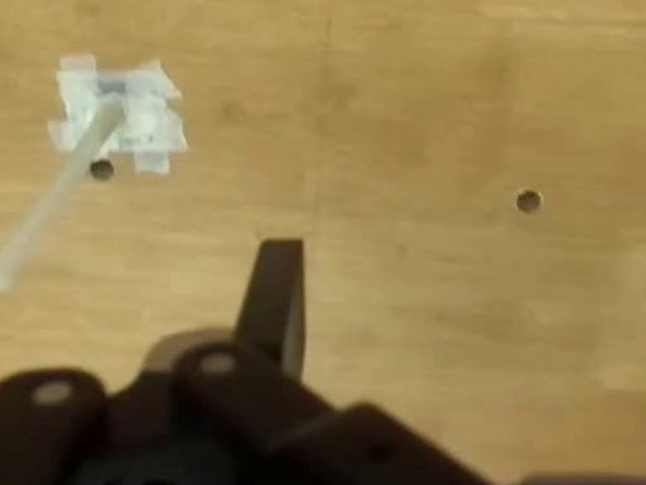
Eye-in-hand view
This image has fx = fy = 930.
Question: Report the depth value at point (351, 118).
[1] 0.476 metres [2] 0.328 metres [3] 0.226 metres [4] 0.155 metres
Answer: 2

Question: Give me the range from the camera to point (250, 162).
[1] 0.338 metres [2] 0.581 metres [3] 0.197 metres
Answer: 1

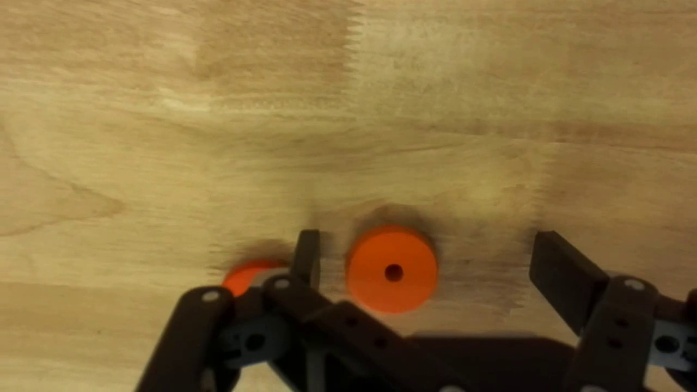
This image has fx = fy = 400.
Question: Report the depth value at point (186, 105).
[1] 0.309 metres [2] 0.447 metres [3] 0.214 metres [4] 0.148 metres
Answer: 4

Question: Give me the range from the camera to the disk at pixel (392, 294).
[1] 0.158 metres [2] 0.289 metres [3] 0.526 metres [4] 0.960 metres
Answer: 1

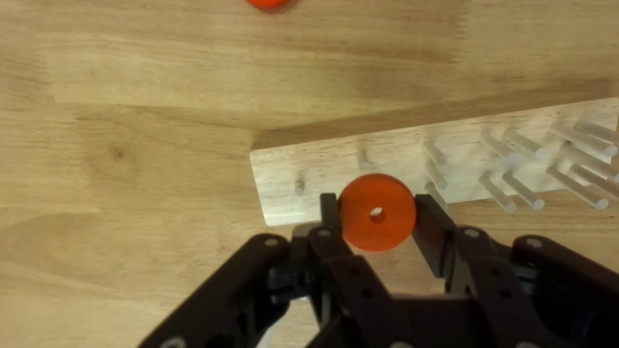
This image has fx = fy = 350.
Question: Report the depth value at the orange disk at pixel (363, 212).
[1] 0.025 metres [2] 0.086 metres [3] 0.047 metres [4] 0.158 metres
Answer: 4

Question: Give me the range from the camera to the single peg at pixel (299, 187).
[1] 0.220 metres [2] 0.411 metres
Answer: 1

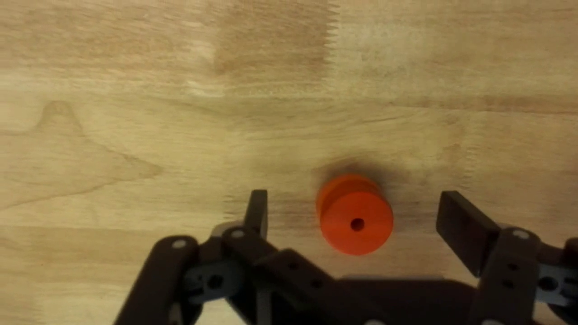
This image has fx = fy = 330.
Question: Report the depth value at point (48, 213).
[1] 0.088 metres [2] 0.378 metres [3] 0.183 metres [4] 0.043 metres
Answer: 3

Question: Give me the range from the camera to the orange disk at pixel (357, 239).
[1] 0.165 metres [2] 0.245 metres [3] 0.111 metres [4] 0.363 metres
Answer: 1

